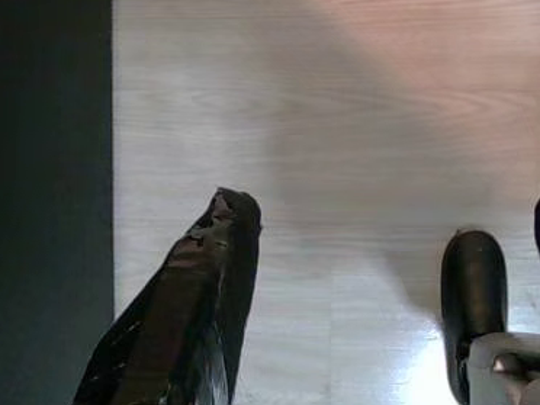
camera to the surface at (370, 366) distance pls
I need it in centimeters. Around 65.9cm.
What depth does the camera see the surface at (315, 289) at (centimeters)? Around 66.6cm.
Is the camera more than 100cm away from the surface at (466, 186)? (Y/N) N.
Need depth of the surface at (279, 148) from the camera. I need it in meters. Around 0.666m.
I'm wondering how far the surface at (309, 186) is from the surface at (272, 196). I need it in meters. Around 0.044m.
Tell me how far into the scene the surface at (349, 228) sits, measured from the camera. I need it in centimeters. Around 65.7cm.
